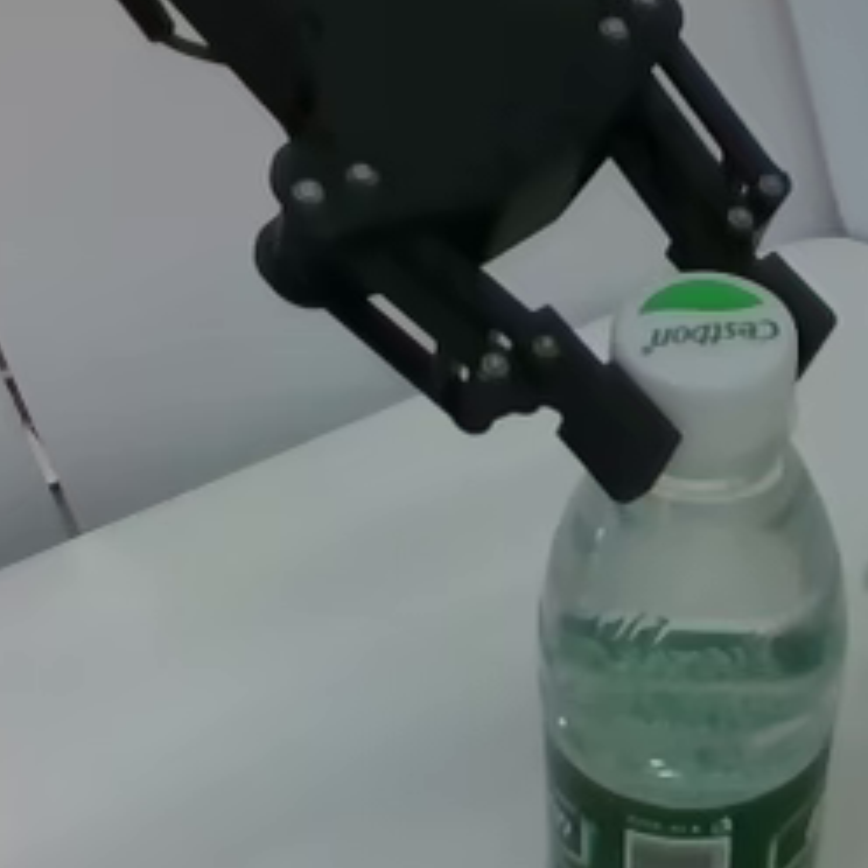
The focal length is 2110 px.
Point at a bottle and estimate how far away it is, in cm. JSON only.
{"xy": [694, 600], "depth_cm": 40.6}
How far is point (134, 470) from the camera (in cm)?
89.6
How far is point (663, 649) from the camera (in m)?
0.41
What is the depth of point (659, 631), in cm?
40.9
